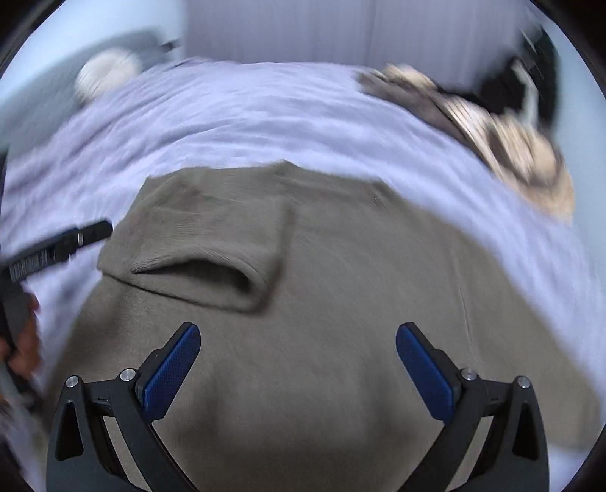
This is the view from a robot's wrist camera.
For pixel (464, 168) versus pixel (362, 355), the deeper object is pixel (464, 168).
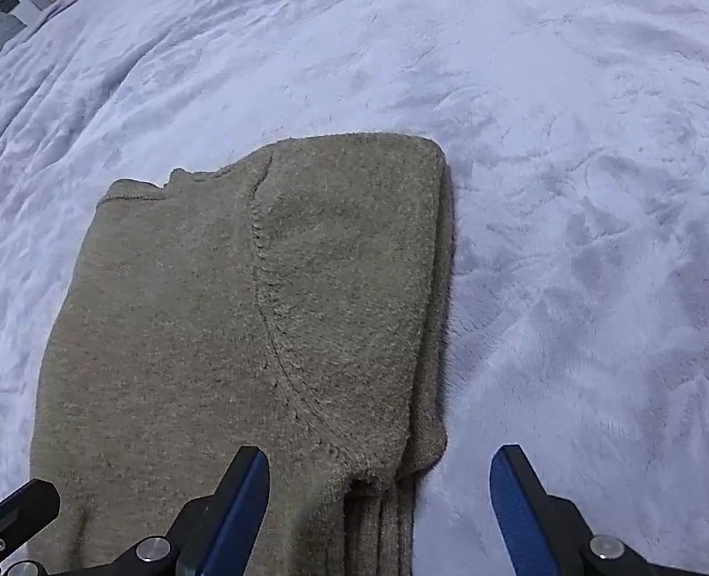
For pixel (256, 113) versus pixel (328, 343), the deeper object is pixel (256, 113).
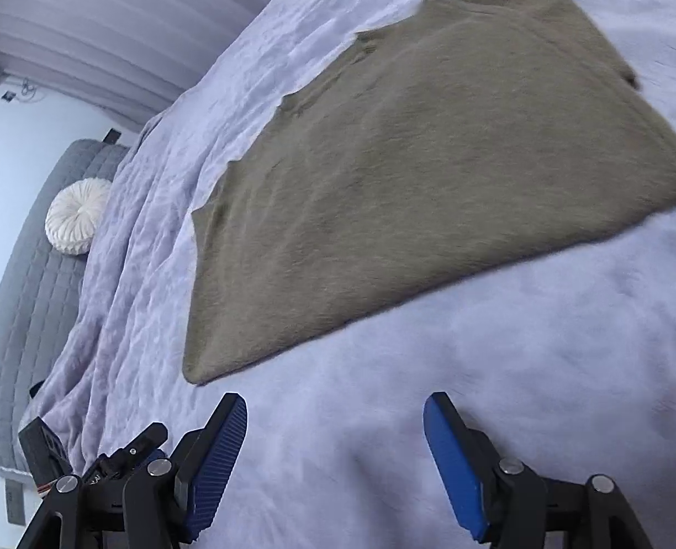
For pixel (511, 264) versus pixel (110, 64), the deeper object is pixel (110, 64).
